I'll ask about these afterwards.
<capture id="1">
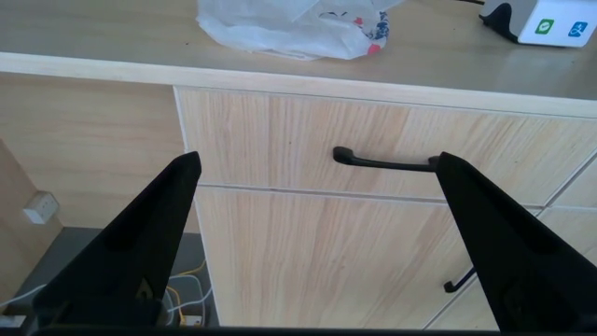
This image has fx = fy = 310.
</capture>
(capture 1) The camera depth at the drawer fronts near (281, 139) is 307 mm.
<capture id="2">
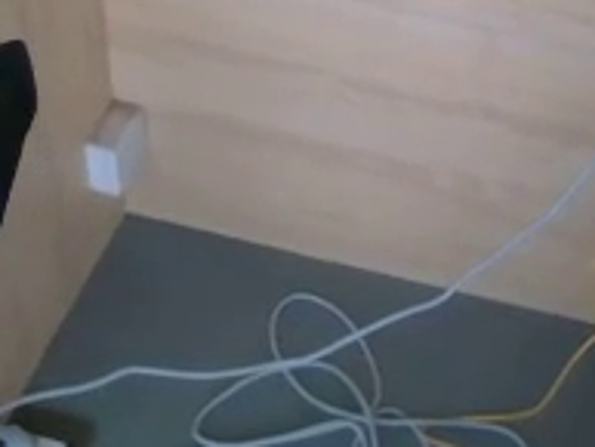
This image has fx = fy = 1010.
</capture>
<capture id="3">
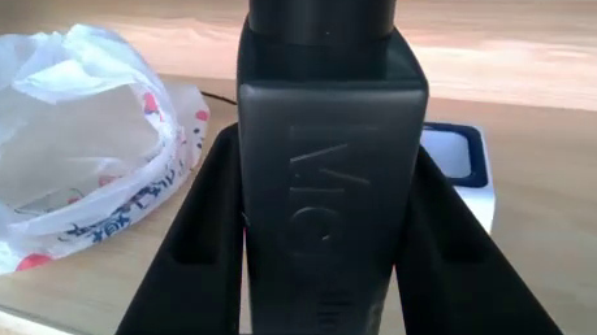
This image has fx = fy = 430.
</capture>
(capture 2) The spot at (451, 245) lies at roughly 1280 mm from the camera.
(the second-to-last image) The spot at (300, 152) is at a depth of 1217 mm.
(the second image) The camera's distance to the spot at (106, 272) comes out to 1356 mm.
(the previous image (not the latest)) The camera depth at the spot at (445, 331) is 1290 mm.
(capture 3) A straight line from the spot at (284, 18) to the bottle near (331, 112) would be 21 mm long.
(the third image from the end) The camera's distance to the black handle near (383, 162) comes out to 316 mm.
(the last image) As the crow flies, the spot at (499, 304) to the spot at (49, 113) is 493 mm.
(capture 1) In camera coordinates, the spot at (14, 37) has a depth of 276 mm.
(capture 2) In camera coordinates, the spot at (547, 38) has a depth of 1003 mm.
